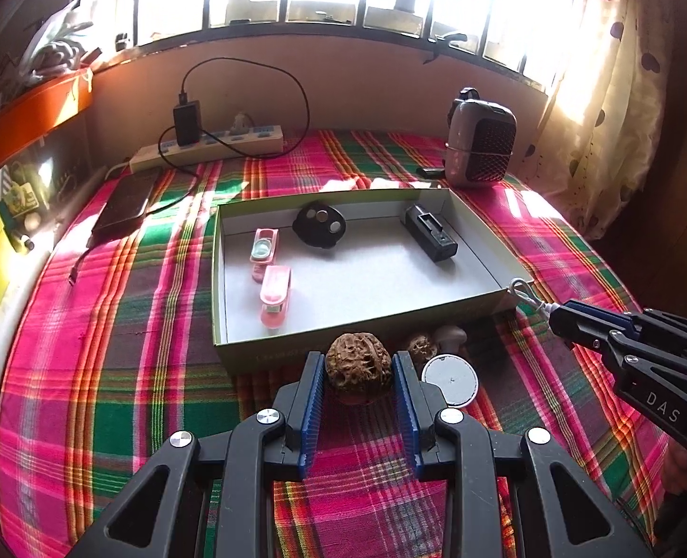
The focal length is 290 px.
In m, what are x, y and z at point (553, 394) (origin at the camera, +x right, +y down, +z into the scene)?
(0.160, 0.088, 0.168)

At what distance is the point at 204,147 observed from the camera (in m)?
0.370

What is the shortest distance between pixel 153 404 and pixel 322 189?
28.0cm

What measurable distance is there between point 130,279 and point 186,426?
0.150 m

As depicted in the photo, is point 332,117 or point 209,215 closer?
point 209,215

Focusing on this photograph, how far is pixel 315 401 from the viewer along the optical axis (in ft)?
0.295

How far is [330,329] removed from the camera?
158mm

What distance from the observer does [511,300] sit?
0.212 m

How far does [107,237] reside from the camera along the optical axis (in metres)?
0.245

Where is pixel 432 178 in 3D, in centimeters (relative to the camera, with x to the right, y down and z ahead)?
(12.8, -14.7, 39.6)

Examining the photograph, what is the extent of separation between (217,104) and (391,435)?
551 mm

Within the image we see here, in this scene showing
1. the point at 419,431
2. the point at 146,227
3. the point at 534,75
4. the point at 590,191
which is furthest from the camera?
the point at 590,191

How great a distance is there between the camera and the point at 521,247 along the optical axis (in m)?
0.299

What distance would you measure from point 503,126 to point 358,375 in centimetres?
39.3

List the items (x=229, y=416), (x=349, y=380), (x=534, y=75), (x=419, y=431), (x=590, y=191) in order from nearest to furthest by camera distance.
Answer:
(x=419, y=431) → (x=349, y=380) → (x=229, y=416) → (x=534, y=75) → (x=590, y=191)

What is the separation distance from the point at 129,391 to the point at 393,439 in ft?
0.568

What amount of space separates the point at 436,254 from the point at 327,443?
181mm

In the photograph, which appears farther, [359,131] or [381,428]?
[359,131]

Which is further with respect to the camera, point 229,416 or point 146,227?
point 146,227

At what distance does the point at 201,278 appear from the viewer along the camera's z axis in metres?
0.221

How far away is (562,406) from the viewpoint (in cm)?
16.1

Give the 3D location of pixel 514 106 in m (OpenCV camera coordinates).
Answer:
(0.413, -0.430, 0.538)

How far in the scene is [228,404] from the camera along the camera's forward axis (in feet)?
0.506
